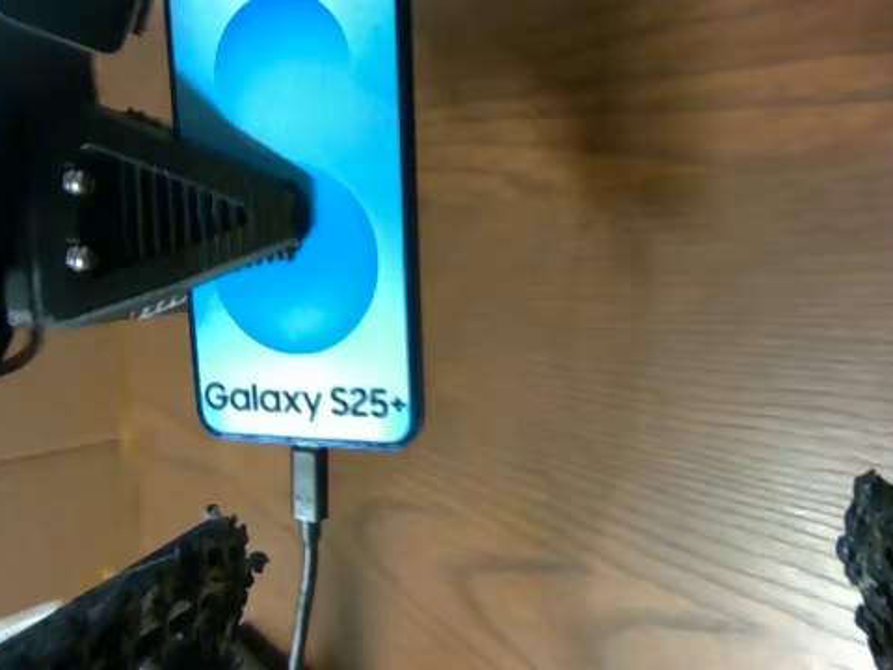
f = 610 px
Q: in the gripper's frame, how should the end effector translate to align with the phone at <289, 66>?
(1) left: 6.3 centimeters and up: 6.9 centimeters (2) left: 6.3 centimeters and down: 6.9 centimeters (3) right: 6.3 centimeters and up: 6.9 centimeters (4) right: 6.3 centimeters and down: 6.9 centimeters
1

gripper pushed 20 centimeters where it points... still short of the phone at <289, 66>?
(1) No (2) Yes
1

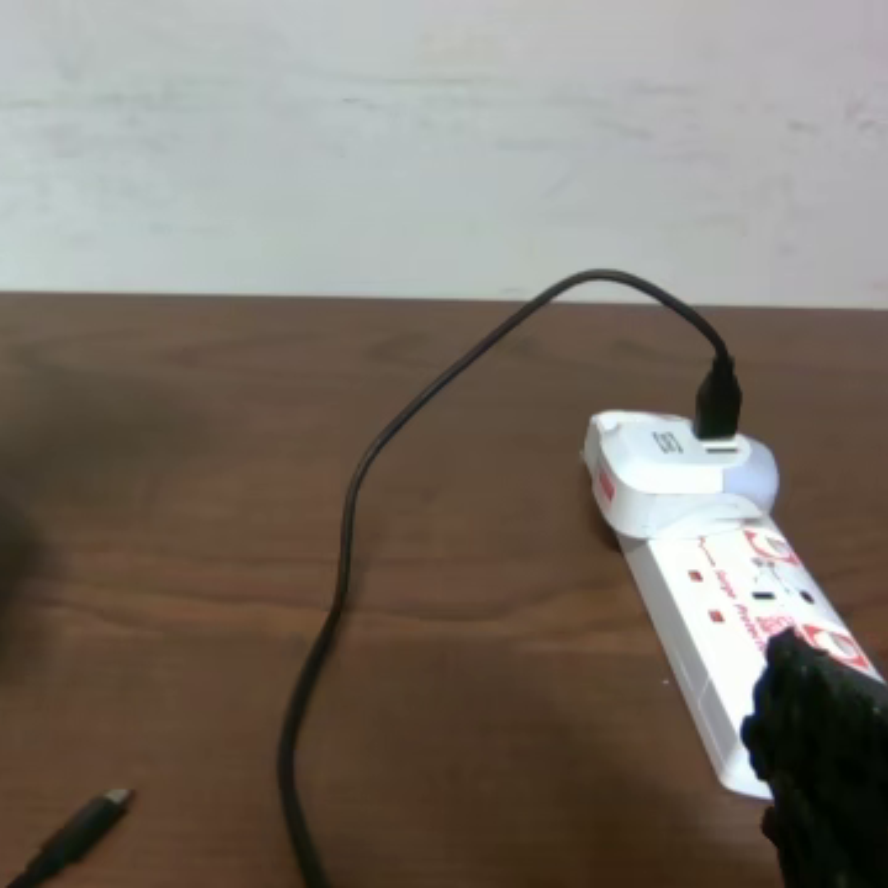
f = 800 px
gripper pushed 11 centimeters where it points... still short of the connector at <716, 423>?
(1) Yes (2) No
1

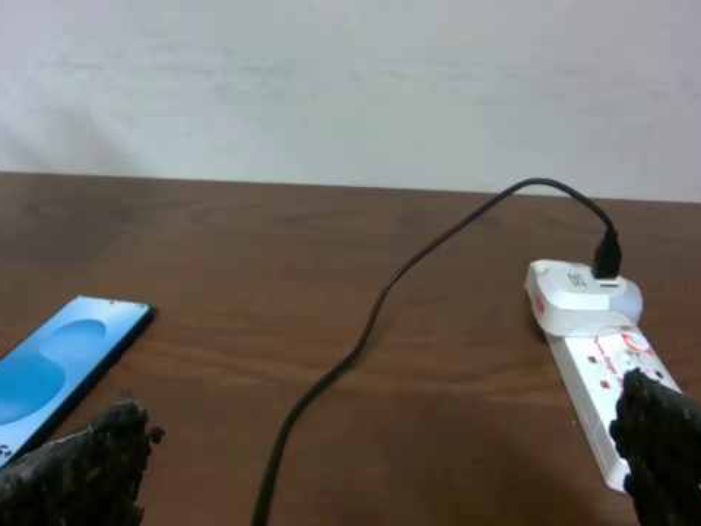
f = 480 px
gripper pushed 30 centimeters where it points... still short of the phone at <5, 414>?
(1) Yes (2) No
2

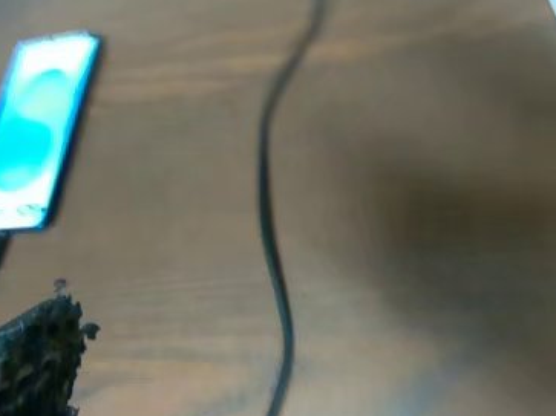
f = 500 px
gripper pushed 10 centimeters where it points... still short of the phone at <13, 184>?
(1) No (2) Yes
2

